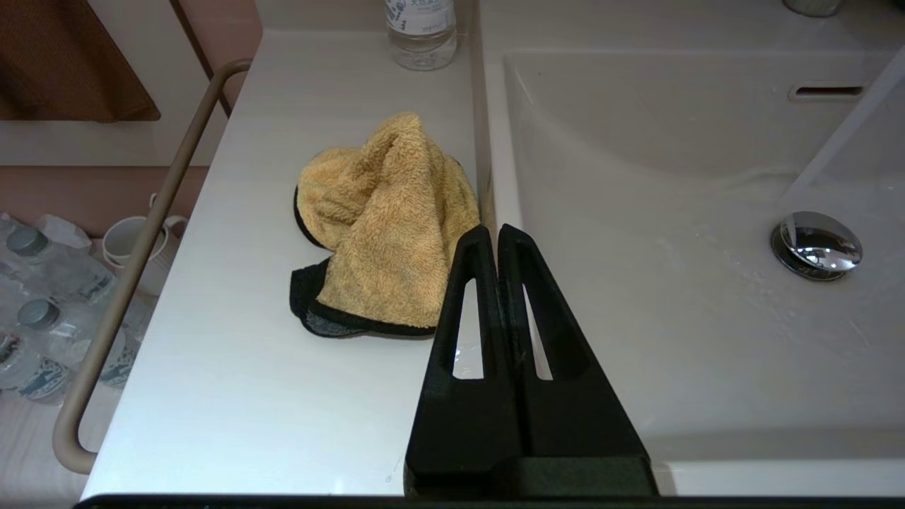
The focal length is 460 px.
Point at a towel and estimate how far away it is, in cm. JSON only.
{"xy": [384, 207], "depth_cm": 26.4}
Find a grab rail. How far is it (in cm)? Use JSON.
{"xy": [76, 458], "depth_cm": 27.2}
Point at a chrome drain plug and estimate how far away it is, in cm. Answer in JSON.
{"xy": [815, 246], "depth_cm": 40.3}
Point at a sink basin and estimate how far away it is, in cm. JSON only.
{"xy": [667, 142], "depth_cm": 44.3}
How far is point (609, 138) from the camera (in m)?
0.444
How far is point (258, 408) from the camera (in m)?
0.268
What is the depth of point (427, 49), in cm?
45.3
